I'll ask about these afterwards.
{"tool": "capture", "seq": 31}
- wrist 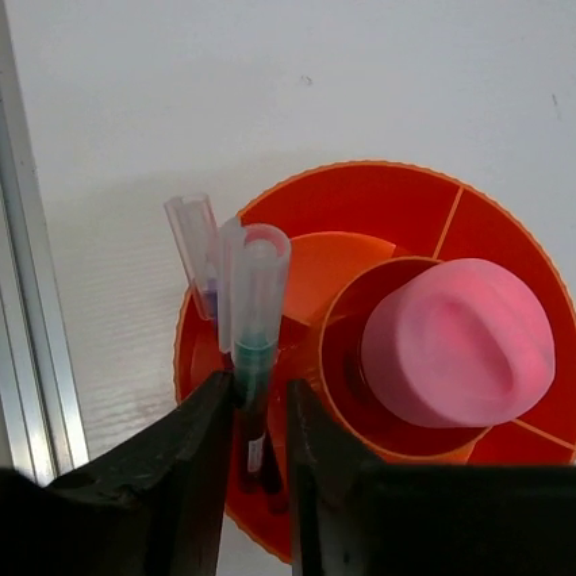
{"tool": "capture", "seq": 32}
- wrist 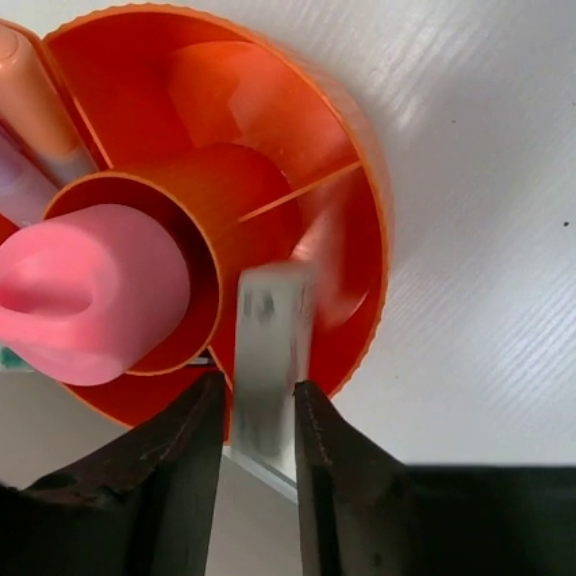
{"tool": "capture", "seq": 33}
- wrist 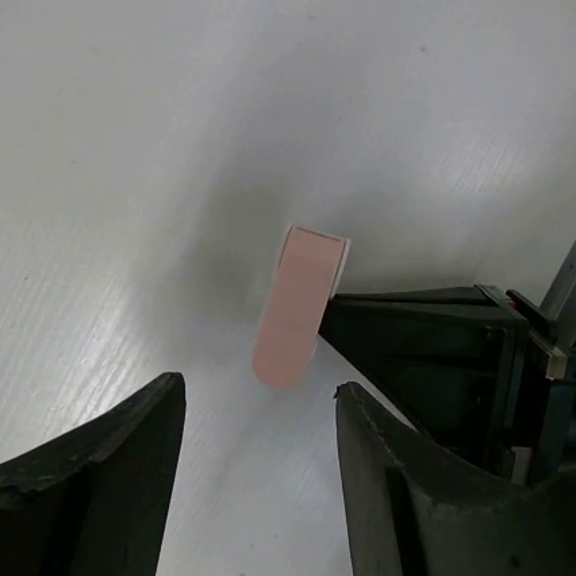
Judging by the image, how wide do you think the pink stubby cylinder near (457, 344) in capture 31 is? The pink stubby cylinder near (457, 344) in capture 31: about 4.7cm.
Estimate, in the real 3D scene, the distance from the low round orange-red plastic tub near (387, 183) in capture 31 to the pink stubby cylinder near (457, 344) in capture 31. About 10.3cm, straight-line.
